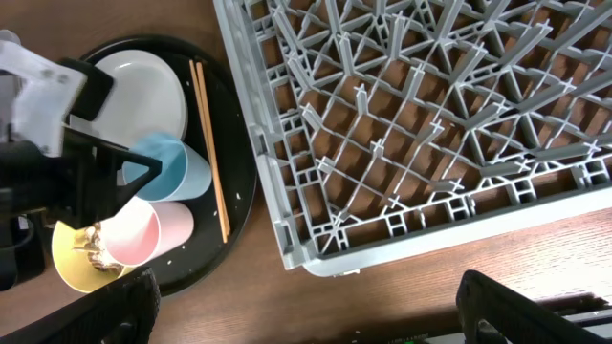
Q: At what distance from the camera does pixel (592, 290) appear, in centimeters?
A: The range from the camera to pixel (592, 290) is 31.8 centimeters.
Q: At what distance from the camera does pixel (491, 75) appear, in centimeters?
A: The range from the camera to pixel (491, 75) is 33.2 centimeters.
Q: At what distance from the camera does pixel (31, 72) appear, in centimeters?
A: The range from the camera to pixel (31, 72) is 22.5 centimeters.
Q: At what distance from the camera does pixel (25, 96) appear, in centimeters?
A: The range from the camera to pixel (25, 96) is 22.7 centimeters.
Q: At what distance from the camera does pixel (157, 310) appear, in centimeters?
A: The range from the camera to pixel (157, 310) is 9.7 centimeters.
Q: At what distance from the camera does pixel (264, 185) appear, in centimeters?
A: The range from the camera to pixel (264, 185) is 29.2 centimeters.
